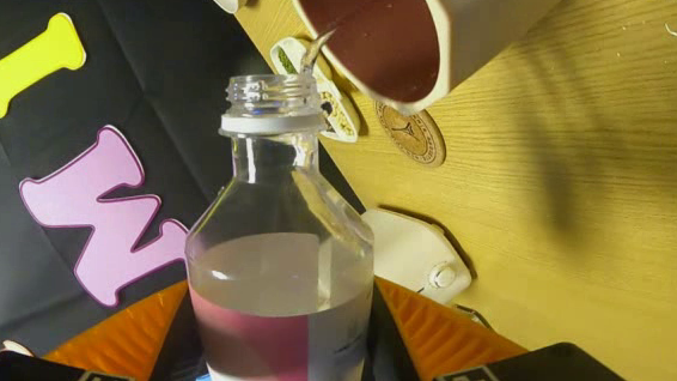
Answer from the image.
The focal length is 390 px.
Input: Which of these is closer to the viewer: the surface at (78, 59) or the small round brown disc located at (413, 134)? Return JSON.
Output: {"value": "small round brown disc located at (413, 134)"}
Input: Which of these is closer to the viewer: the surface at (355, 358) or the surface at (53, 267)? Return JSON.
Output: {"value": "surface at (355, 358)"}
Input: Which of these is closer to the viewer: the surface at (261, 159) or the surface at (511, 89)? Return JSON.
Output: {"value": "surface at (261, 159)"}
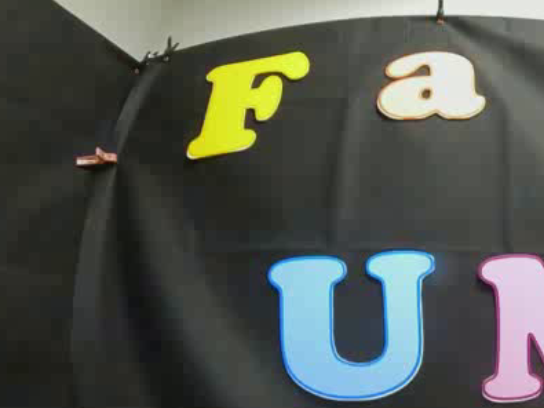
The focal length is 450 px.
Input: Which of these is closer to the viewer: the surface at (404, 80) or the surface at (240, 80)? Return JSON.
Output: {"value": "surface at (404, 80)"}
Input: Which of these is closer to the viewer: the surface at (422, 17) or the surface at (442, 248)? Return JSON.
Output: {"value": "surface at (442, 248)"}
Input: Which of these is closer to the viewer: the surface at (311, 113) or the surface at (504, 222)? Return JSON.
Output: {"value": "surface at (504, 222)"}
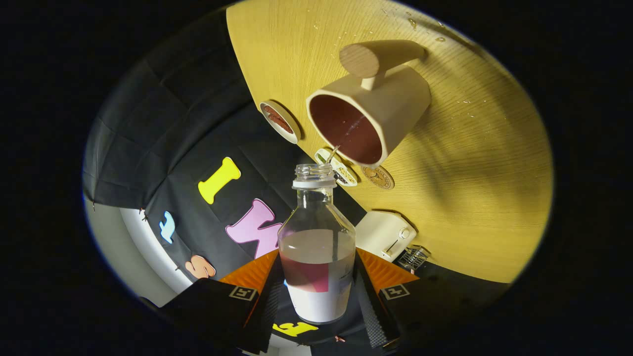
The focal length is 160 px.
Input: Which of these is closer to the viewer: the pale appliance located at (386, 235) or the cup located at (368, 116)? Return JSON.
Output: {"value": "cup"}
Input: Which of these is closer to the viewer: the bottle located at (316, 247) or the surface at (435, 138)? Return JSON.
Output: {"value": "bottle located at (316, 247)"}
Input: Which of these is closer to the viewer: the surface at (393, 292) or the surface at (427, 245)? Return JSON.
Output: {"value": "surface at (393, 292)"}
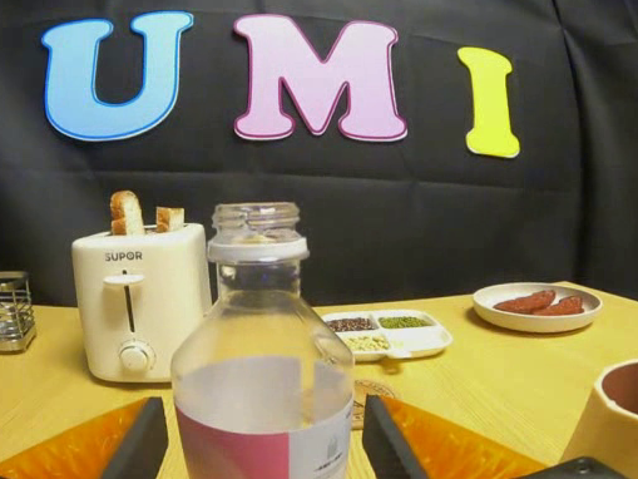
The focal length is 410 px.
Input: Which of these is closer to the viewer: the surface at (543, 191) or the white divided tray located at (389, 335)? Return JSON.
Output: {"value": "white divided tray located at (389, 335)"}
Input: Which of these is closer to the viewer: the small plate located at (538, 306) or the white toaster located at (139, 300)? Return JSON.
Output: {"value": "white toaster"}
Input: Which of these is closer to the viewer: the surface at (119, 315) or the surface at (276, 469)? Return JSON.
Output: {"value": "surface at (276, 469)"}
